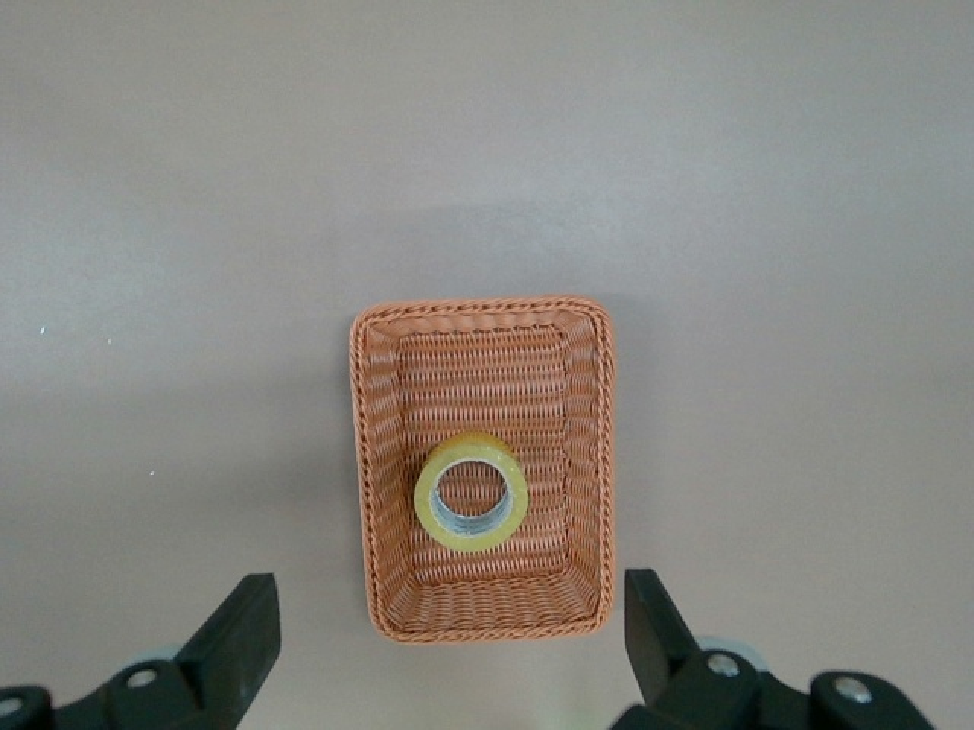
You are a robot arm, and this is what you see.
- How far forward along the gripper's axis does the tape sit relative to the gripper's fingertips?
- Roughly 41.2 centimetres ahead of the tips.
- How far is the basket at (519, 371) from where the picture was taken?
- It's 60.5 centimetres away.
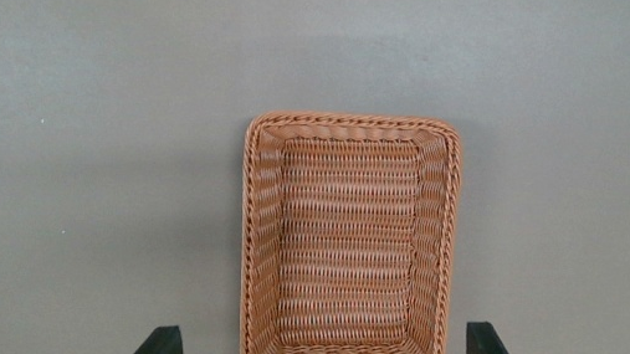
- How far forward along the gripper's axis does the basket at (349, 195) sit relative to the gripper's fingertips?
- Roughly 43.7 centimetres ahead of the tips.
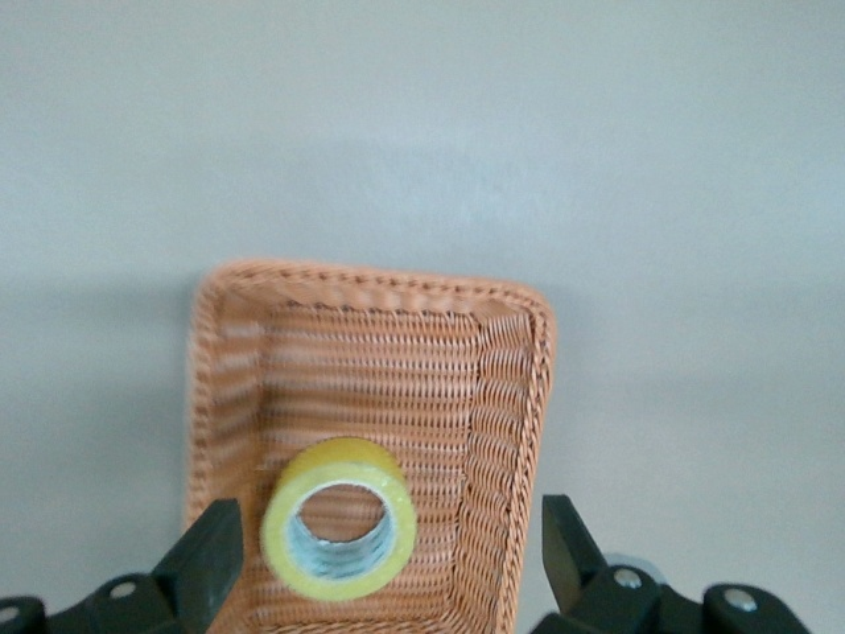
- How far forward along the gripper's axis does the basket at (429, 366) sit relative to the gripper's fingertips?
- Roughly 24.3 centimetres ahead of the tips.
